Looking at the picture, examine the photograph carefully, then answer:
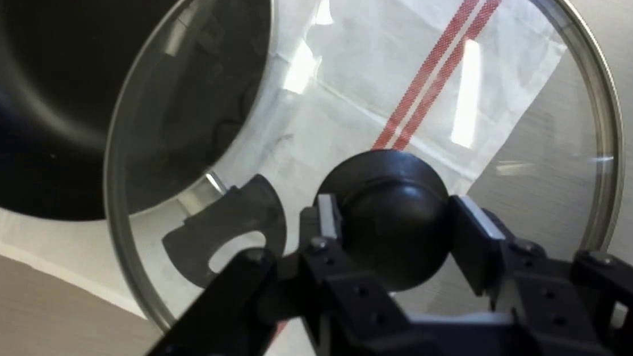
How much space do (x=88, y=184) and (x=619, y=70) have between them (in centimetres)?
42.8

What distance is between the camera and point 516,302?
0.101 metres

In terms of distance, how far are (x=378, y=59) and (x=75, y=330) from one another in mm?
384

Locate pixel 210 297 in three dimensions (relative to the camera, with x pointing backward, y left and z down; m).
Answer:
(-0.100, 0.025, 0.029)

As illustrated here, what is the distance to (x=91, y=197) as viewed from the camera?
1.041ft

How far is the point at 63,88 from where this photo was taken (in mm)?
336

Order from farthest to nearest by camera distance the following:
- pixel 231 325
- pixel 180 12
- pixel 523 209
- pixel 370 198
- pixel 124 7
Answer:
pixel 523 209
pixel 124 7
pixel 180 12
pixel 370 198
pixel 231 325

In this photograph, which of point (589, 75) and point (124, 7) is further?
point (124, 7)

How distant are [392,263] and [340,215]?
0.096 feet

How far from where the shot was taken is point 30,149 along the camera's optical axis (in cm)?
33.6

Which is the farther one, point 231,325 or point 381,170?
point 381,170

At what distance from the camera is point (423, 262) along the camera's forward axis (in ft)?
0.515

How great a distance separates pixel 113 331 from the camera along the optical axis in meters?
0.409

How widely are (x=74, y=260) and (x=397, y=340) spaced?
390 millimetres

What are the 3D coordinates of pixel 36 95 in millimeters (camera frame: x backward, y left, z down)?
(-337, 227, -67)

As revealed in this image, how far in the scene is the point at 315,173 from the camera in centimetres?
35.9

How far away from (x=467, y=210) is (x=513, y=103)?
22.6cm

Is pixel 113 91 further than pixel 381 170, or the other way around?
pixel 113 91

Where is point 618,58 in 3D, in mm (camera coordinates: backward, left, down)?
(-327, -237, -94)

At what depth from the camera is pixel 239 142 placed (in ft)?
1.157

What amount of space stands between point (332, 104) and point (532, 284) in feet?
0.850

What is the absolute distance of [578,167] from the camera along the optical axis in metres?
0.355

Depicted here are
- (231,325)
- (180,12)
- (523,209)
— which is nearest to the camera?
(231,325)
